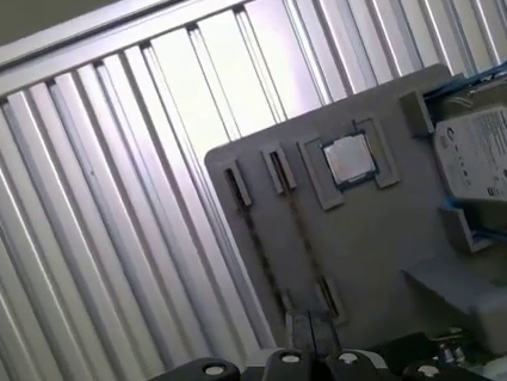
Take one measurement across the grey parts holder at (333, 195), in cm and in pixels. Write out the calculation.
True size ≈ 16.8 cm
Opposite edges: (245, 266), (446, 192)
Size in the image = √((446 − 245)² + (266 − 192)²) = 214 px
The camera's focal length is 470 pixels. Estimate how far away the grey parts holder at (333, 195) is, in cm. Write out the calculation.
Distance = focal length × true size ÷ size in the image = 470 × 16.8 ÷ 214 = 36.9 cm
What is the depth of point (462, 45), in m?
0.378
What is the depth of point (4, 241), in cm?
37.0
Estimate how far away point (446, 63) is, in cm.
37.4
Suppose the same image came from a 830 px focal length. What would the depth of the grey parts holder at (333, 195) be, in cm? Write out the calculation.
Distance = focal length × true size ÷ size in the image = 830 × 16.8 ÷ 214 = 65.2 cm
